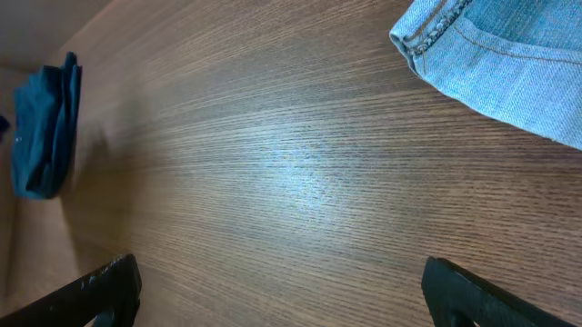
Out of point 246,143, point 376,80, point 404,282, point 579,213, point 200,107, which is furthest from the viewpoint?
point 200,107

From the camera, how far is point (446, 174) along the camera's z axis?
0.489ft

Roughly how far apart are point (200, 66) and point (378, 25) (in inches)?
7.25

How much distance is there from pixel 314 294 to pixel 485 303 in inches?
5.30

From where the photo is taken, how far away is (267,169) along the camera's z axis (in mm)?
225

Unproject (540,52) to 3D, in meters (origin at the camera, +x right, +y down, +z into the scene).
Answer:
(0.104, -0.046, 0.121)

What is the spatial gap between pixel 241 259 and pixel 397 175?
138 mm

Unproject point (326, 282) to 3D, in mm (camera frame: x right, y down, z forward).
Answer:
(24, 75, 185)

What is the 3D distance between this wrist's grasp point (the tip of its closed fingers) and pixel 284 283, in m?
0.121

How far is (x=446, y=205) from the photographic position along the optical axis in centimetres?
14.8

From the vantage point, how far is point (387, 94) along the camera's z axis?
0.566ft

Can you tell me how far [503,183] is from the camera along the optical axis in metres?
0.134

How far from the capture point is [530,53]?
124 mm

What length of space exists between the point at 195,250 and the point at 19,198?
75.2 cm

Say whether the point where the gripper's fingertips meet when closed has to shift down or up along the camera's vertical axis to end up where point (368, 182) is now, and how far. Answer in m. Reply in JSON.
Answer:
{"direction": "up", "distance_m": 0.023}

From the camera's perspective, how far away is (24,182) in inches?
20.15

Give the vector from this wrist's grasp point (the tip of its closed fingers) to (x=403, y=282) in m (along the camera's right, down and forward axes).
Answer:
(0.062, 0.029, 0.062)

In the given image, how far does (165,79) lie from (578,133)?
13.71 inches

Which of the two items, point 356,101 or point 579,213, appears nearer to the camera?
point 579,213

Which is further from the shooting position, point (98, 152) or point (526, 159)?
point (98, 152)

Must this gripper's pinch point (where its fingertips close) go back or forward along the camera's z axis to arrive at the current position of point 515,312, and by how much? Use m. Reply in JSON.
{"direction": "back", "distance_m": 0.034}

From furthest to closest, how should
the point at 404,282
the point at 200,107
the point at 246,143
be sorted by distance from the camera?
the point at 200,107 > the point at 246,143 > the point at 404,282

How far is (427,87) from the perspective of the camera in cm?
15.9

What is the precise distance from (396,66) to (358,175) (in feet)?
0.221

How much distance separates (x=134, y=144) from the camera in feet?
1.207

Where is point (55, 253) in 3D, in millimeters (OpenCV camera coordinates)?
(-415, 163, 520)

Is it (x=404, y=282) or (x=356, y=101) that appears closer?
(x=404, y=282)
